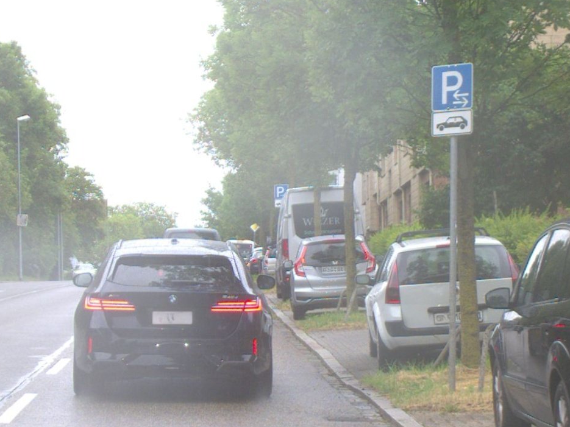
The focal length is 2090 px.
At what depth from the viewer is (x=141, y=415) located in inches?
718

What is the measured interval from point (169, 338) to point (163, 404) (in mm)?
598

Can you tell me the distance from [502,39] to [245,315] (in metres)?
3.54

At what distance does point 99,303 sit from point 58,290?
1.27 feet

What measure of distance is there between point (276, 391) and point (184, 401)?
2.73ft

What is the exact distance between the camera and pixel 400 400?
1949cm

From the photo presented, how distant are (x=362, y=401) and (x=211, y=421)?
2273mm

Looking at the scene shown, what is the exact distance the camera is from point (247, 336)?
18.7m

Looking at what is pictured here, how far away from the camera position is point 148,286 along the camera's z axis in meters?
18.7

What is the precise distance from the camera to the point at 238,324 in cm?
1867

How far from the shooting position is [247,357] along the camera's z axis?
1871 centimetres

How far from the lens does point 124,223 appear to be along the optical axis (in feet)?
61.5

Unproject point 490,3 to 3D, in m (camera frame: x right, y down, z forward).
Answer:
(1.92, -1.95, 19.76)

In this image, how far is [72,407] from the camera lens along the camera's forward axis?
18580 mm

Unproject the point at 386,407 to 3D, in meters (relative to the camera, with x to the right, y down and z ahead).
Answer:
(0.92, 1.76, 19.08)

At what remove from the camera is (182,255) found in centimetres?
1875

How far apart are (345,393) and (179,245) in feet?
9.44

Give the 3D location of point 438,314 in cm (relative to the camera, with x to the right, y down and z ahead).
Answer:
(167, 109, 2280)
